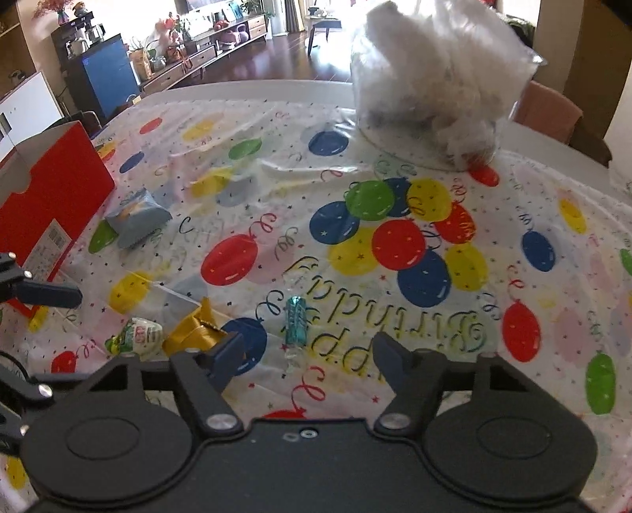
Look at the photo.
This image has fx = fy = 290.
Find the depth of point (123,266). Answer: ~238 mm
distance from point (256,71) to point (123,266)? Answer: ~3069 mm
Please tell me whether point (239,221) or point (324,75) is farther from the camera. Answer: Point (324,75)
